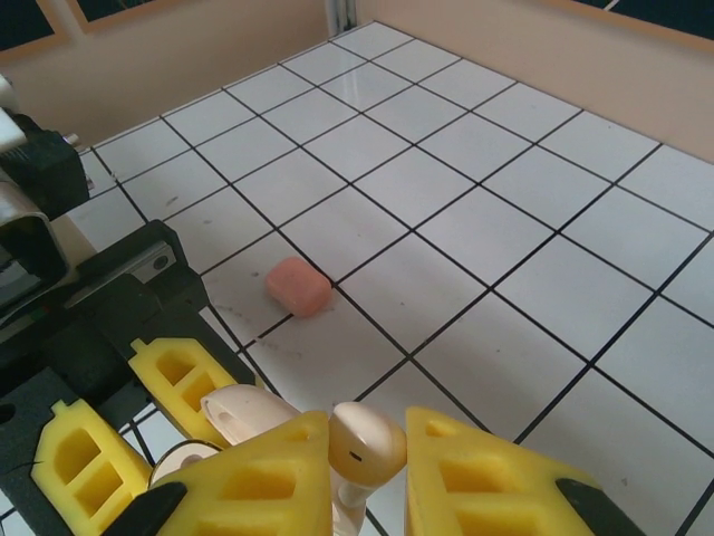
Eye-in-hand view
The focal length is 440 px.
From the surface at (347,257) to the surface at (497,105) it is 12.3 inches.
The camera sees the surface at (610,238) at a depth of 16.5 inches.
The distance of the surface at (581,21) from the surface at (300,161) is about 14.1 inches.
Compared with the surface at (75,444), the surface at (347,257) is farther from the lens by 12.1 inches.
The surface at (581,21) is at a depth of 19.6 inches.
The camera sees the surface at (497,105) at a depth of 22.5 inches.
